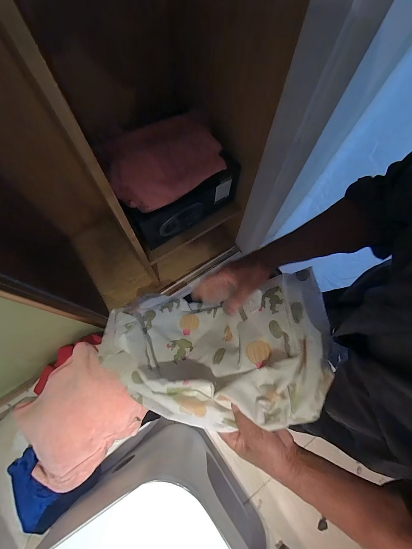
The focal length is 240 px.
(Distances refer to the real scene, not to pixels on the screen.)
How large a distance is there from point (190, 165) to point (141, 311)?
462mm

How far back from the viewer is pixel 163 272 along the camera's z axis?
3.524 feet

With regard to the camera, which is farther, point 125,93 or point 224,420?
point 125,93

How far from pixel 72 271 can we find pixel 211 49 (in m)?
0.95

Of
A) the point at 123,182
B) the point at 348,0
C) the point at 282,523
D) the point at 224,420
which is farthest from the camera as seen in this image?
the point at 282,523

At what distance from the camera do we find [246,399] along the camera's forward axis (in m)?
0.39

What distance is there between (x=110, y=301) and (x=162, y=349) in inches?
27.02

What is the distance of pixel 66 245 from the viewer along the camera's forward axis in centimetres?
102.5

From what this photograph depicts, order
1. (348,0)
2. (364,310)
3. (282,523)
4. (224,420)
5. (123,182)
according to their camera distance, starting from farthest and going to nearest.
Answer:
1. (282,523)
2. (123,182)
3. (348,0)
4. (224,420)
5. (364,310)

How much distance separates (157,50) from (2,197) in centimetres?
75.2

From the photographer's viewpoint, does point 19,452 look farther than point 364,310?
Yes

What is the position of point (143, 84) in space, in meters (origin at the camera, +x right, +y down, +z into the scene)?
(-0.178, -0.543, 0.674)

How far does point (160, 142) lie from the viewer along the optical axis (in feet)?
2.32

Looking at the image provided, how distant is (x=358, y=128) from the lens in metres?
0.54

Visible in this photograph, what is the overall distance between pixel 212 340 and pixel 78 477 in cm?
63.0

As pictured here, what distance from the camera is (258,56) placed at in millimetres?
650

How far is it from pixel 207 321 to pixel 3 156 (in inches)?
35.21

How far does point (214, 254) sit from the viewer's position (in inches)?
43.22

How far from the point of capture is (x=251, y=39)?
0.60 m

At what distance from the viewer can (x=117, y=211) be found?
56.5 centimetres

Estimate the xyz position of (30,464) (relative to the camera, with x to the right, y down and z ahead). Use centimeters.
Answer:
(-56.2, 60.7, 75.5)

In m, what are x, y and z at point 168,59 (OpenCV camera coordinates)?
(-0.096, -0.550, 0.602)

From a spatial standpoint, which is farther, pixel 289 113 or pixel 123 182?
pixel 123 182
